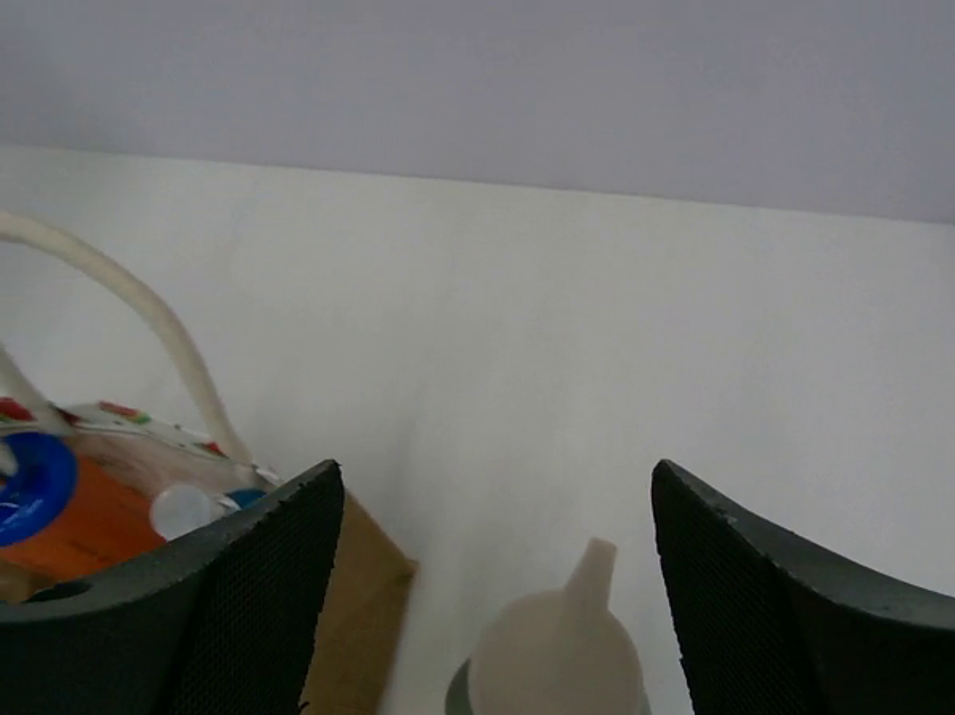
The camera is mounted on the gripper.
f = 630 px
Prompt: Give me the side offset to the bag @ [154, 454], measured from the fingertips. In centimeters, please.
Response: 18.1 centimetres to the left.

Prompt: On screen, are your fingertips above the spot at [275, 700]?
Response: Yes.

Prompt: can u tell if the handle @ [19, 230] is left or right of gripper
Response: Left.

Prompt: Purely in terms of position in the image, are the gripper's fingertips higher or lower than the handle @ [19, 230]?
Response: Lower.

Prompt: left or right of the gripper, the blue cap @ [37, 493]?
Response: Left.

